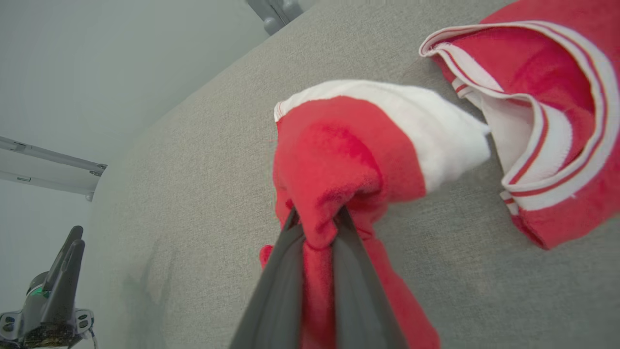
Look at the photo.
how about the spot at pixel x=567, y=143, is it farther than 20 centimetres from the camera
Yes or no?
no

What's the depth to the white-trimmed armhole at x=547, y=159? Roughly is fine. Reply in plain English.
The depth is 12 centimetres.

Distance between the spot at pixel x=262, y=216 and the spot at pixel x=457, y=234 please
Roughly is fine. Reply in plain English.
It's about 18 centimetres.

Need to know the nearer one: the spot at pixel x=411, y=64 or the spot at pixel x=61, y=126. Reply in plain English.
The spot at pixel x=411, y=64 is the nearer one.

